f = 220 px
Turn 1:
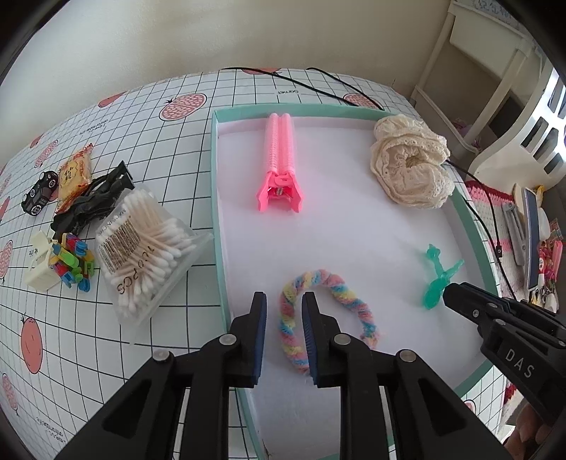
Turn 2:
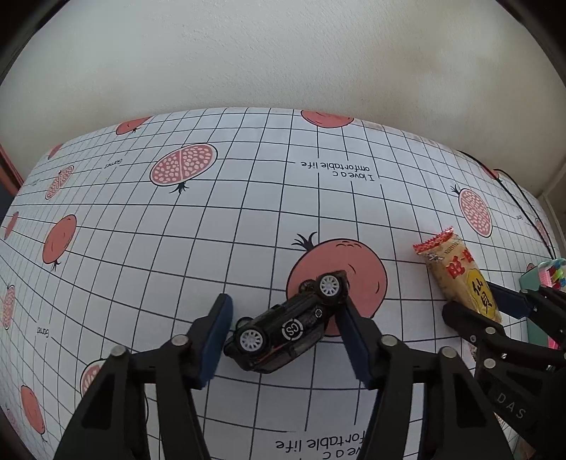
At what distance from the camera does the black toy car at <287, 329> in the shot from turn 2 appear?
The camera is 9.3 centimetres from the black toy car at <287, 329> in the shot from turn 2.
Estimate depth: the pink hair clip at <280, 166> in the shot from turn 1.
Close to 15.7 centimetres.
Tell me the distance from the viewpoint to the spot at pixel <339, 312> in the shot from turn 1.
It's about 14.1 centimetres away.
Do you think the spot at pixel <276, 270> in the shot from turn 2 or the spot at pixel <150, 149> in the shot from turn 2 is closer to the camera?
The spot at pixel <276, 270> in the shot from turn 2 is nearer.
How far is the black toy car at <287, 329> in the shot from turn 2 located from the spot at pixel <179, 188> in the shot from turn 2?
My estimate is 15.1 centimetres.
